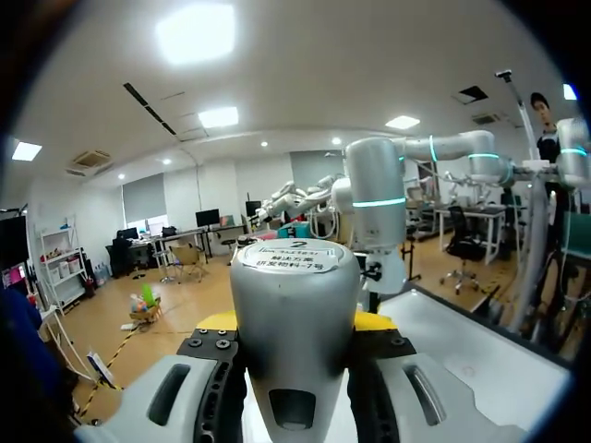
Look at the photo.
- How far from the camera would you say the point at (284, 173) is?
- 5.11 m
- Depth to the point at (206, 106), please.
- 2.11 m
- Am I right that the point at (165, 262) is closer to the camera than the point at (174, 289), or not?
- No
